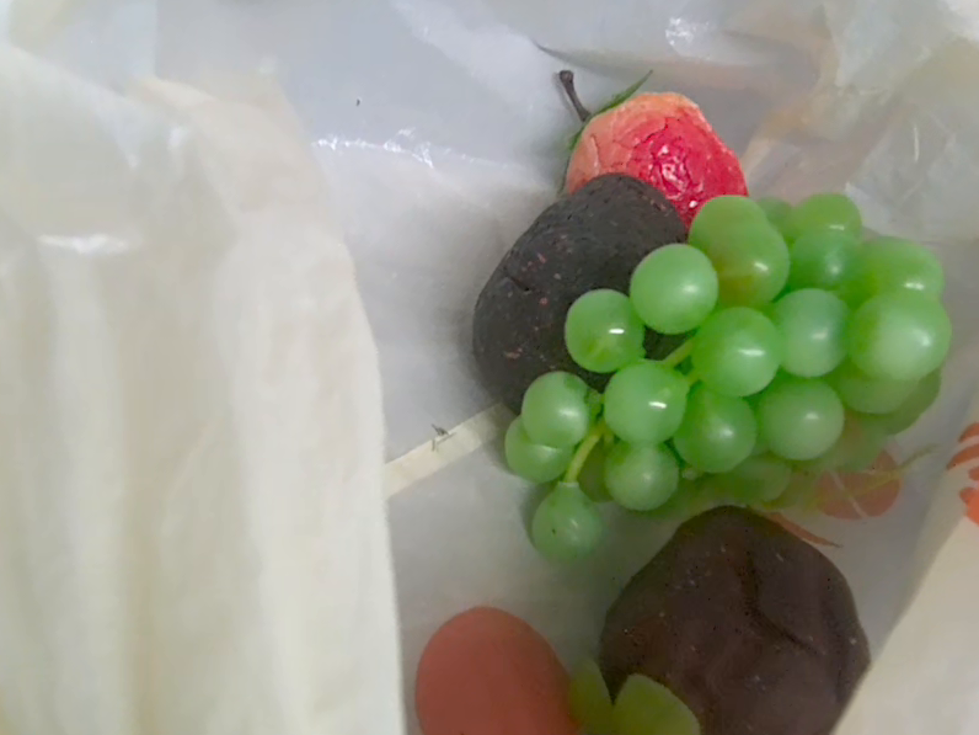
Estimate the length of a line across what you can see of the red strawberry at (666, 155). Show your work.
True span ~ 5.4 cm
Opposite edges: (577, 137), (742, 172)
Apparent span = sqrt((742 - 577)**2 + (172 - 137)**2) = 169 px
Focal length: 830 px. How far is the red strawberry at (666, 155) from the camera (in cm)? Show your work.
Depth = focal length * true span / apparent span = 830 * 5.4 / 169 = 26.5 cm
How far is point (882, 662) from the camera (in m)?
0.104
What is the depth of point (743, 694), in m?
0.176
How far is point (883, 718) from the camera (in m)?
0.097
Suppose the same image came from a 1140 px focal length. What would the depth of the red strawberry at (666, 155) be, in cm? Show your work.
Depth = focal length * true span / apparent span = 1140 * 5.4 / 169 = 36.4 cm
